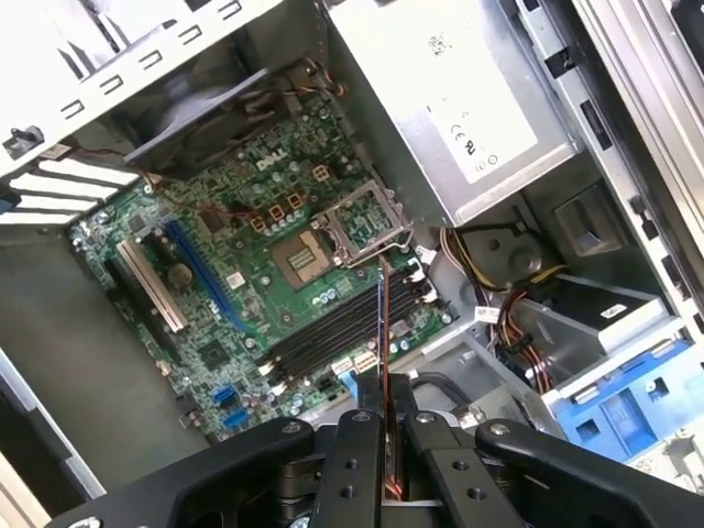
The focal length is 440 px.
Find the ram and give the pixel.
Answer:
[382, 331]

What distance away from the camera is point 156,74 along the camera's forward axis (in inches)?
7.98

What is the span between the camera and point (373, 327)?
0.373 m

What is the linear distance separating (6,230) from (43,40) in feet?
0.574

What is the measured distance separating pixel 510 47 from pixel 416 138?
67 millimetres

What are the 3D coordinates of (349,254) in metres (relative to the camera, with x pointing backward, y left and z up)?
(-0.366, 0.003, 0.012)

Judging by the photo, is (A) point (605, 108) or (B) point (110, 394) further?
(B) point (110, 394)

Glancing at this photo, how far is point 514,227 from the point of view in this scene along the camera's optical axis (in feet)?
1.252

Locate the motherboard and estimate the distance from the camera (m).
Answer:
(243, 220), 0.365 m

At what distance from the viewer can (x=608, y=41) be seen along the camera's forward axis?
0.678ft

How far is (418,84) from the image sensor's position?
0.222 m

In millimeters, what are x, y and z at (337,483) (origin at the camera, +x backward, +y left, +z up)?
(-82, 3, -41)

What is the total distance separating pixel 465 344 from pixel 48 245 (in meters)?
0.358

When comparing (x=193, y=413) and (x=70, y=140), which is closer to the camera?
(x=70, y=140)

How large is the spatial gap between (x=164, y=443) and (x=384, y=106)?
0.964ft

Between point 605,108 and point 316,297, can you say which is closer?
point 605,108

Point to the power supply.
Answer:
(462, 99)

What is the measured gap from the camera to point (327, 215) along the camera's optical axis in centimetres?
36.2

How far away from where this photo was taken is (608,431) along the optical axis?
234 mm

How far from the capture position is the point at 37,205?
0.298 meters
